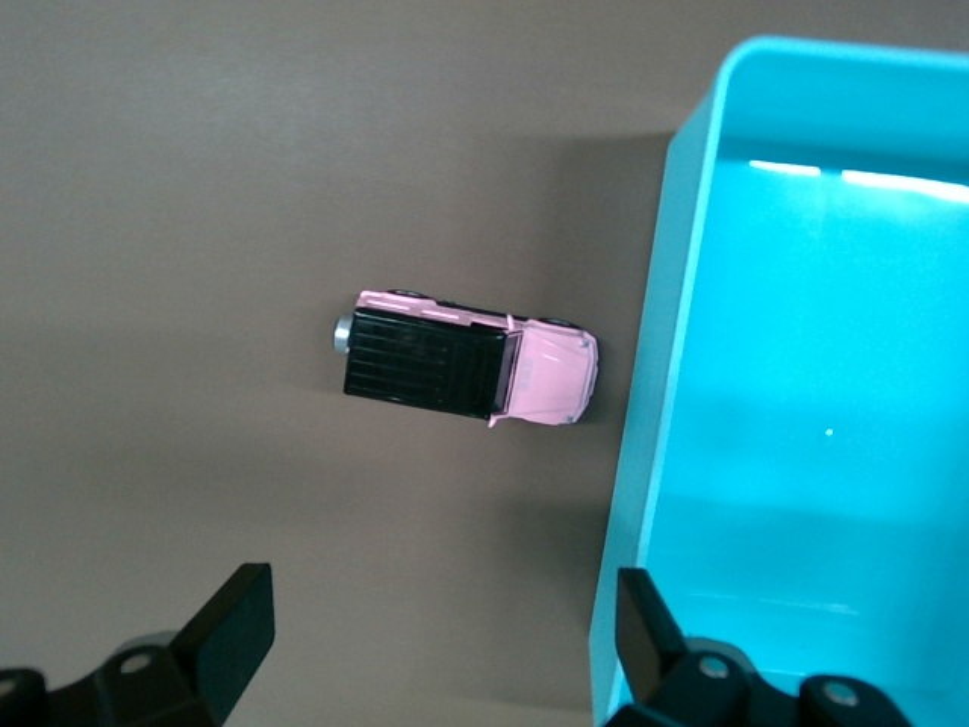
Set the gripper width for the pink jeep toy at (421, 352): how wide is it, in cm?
roughly 5.2 cm
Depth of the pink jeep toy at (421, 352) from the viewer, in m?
Roughly 0.274 m.
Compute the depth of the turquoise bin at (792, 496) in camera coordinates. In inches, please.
The camera is 12.7 in from the turquoise bin at (792, 496).
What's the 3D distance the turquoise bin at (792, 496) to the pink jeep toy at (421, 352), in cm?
roughly 22.1 cm
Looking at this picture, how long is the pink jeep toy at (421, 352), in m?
Approximately 0.129 m.
